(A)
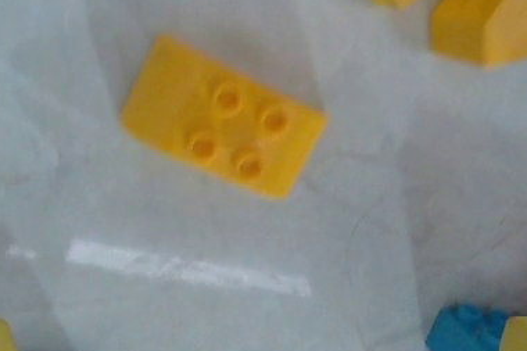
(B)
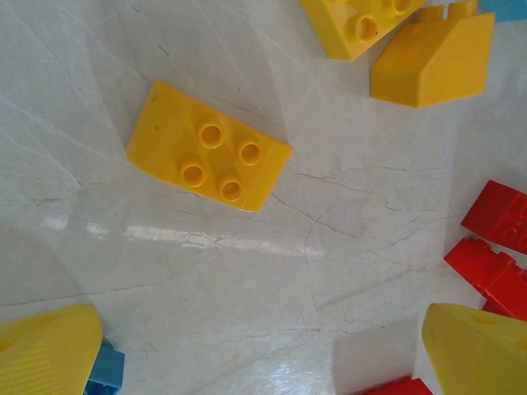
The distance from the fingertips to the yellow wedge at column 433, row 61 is 10.8 centimeters.
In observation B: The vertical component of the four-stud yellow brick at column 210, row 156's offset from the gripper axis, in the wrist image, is 3.3 centimeters up.
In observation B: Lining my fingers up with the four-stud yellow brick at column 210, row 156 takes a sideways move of 1.9 centimeters to the left.
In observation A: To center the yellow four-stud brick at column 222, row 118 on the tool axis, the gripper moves 1.0 centimeters to the left and 0.7 centimeters up.
